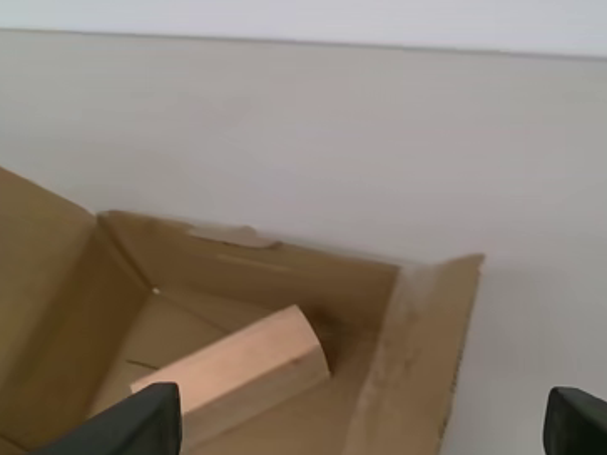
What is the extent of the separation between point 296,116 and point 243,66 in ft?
0.337

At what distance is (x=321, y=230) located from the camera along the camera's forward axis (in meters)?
0.554

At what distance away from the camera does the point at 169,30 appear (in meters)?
0.750

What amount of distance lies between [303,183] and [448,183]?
12.7 centimetres

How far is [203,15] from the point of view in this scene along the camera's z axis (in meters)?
0.714

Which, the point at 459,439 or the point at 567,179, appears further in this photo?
the point at 567,179

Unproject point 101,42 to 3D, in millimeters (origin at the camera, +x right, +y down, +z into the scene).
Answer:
(-235, -213, 781)

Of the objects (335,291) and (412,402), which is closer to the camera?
(412,402)

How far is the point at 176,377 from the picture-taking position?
0.414 meters

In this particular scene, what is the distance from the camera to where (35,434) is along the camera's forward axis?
0.435 m

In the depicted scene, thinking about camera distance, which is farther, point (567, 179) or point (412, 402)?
point (567, 179)

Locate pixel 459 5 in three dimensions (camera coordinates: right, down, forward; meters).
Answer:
(0.140, -0.198, 0.606)

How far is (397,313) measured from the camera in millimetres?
357

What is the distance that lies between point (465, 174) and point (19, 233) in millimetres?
351

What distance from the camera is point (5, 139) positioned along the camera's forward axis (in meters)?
0.715

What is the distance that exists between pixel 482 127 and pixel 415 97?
73 millimetres

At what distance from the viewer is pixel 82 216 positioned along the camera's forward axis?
45.8 cm

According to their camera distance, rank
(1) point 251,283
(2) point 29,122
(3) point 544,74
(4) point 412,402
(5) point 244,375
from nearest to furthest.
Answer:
(4) point 412,402 → (5) point 244,375 → (1) point 251,283 → (3) point 544,74 → (2) point 29,122

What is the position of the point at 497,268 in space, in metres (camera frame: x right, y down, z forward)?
(0.149, 0.031, 0.497)

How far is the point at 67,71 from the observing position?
2.505ft

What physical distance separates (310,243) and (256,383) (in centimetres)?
16.3

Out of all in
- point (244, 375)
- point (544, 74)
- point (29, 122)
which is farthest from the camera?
point (29, 122)

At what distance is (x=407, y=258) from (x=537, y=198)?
117mm
